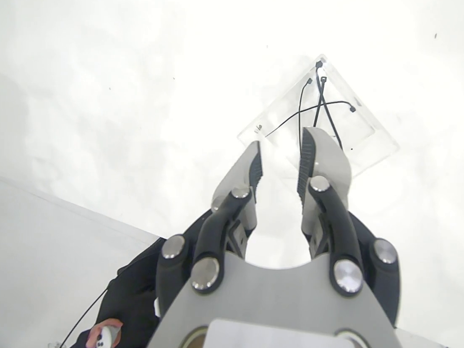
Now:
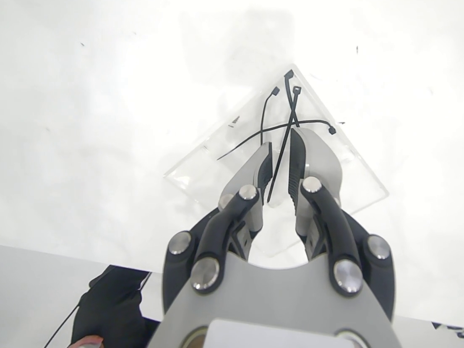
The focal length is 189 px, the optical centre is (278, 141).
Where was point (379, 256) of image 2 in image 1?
on the gripper
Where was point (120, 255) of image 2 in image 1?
[165, 229]
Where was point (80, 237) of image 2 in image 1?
[141, 210]
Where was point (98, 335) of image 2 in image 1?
[119, 319]
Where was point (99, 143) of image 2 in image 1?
[171, 141]
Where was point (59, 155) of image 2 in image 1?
[145, 147]
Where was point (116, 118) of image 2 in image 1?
[185, 125]
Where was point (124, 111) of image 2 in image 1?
[191, 121]
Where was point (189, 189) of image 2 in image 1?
[223, 179]
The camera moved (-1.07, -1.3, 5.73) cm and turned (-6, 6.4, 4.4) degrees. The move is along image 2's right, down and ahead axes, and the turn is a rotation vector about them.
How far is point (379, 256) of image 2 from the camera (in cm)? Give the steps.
Match in image 1: it moves with the camera, so can't triangulate
Depth by eye ≈ 6.5 cm
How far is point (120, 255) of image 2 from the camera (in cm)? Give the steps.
Match in image 1: (165, 229)
Lens distortion: small
Without the rotation = (165, 229) rotated by (6, -6.4, -4.4) degrees = (147, 221)
Parallax in y = 221 − 255 = -34 px
Pixels from centre = 221 − 141 = 80 px
Depth = (focal length × move down − pixels from centre × move ahead) / parallax = (189 × (-1.3) − 80 × 5.73) / (-34) = (-245.7 − 458.4) / (-34) = -704.1 / (-34) = 20.7 cm
